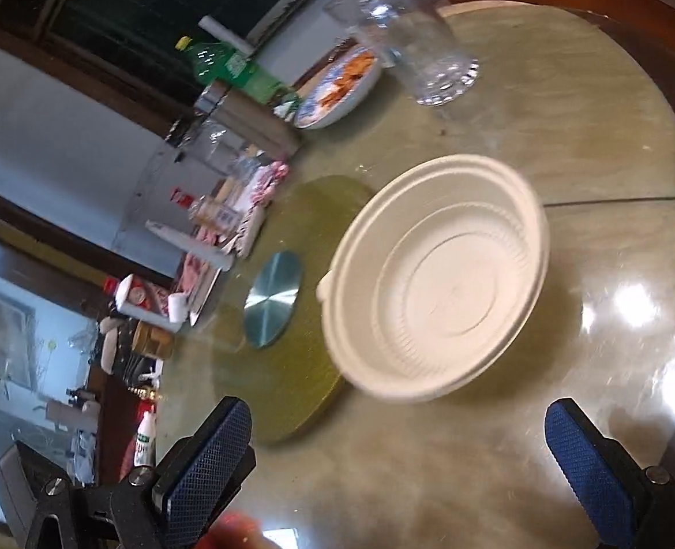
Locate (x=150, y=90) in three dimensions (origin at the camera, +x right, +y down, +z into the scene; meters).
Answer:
(-0.995, -0.936, 1.458)

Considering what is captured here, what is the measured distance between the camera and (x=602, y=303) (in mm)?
168

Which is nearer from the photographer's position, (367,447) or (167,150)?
(367,447)

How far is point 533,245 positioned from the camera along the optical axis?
140 millimetres

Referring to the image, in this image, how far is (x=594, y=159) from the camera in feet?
0.662

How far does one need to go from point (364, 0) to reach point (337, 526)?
17.18 inches

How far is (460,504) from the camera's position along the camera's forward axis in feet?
0.606

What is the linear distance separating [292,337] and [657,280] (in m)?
0.320

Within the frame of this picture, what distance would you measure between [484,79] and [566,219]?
215 mm

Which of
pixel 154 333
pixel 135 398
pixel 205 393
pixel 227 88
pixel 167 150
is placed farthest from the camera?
pixel 167 150

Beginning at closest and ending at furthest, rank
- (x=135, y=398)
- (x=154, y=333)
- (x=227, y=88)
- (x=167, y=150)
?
(x=227, y=88)
(x=154, y=333)
(x=135, y=398)
(x=167, y=150)

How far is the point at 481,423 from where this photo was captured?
0.200m

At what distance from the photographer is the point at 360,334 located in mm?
222

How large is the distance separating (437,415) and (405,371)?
0.186 ft

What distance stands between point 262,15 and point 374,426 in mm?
1699

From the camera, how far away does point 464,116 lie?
0.326 metres

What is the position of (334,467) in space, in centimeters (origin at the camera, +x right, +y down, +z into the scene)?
(-0.7, 16.7, 27.6)

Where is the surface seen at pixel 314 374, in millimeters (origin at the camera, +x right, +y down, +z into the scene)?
(-22, 89, 310)

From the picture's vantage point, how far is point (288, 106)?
2.195ft

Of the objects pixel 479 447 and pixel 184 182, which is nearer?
pixel 479 447

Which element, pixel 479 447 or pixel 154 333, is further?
pixel 154 333

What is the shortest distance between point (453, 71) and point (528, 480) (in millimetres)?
332

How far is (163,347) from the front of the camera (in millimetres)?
672
